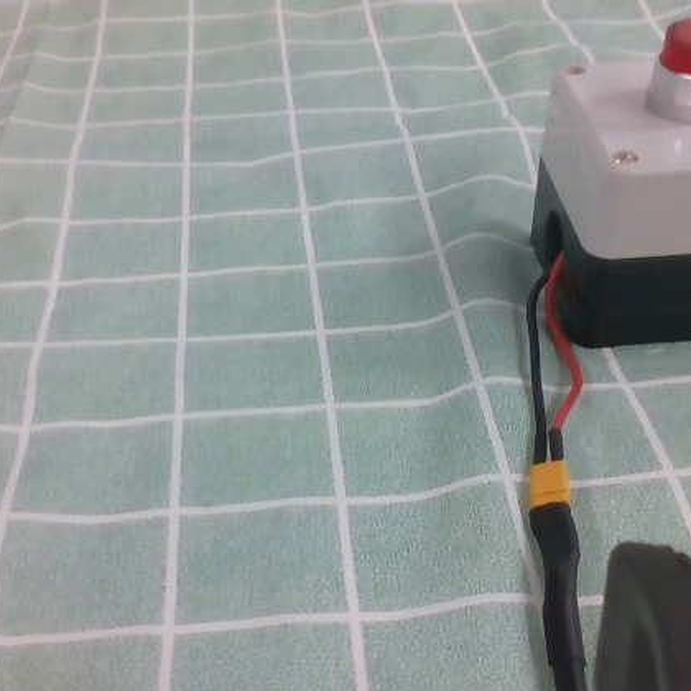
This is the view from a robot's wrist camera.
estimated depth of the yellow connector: 11.1 in
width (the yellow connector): 0.4 in
